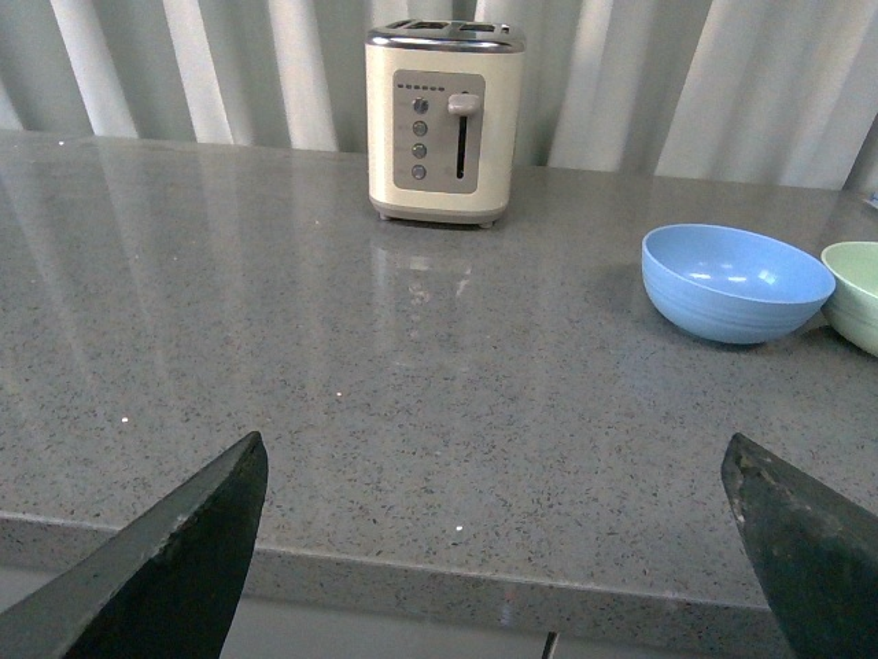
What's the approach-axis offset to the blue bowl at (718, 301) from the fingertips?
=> About 24.5 cm.
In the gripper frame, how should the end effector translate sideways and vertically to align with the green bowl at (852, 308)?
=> Move the gripper 28.4 cm to the right and 10.4 cm down.
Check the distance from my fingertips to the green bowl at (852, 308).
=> The green bowl at (852, 308) is 40.1 cm away.
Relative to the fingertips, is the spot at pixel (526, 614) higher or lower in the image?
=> In the image, the spot at pixel (526, 614) appears lower than the fingertips.
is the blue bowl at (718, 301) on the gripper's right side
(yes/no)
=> yes
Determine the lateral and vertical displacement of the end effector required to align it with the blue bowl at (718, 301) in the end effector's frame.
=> To line the gripper up with the blue bowl at (718, 301) in its own frame, it should move 17.6 cm to the right and 8.9 cm down.
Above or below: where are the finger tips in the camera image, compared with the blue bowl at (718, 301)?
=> The finger tips appear below the blue bowl at (718, 301) in the camera image.
